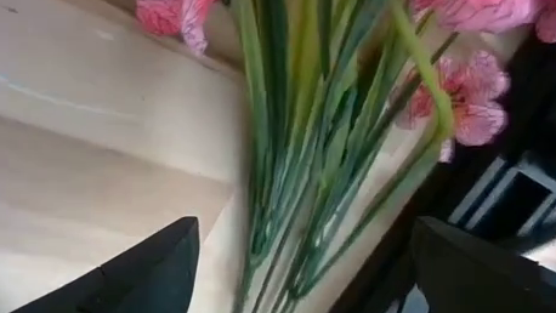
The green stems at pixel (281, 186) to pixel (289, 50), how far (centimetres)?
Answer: 4.5
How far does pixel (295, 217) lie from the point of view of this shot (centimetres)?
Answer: 14.3
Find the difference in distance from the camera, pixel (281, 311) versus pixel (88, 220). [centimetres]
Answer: 4.8
